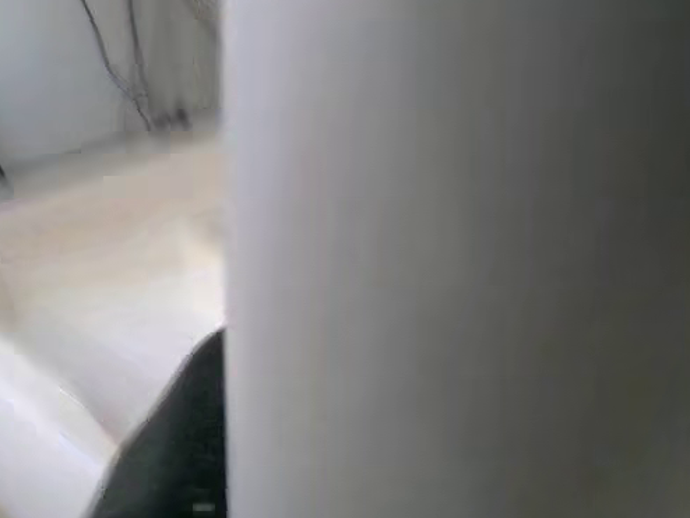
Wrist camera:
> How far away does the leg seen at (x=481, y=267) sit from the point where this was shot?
around 5 cm
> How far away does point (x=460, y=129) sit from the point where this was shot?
around 4 cm
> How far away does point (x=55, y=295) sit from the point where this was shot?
around 27 cm
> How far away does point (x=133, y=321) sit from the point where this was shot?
around 26 cm
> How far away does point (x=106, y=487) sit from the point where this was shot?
around 7 cm
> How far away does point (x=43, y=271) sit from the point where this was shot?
around 28 cm
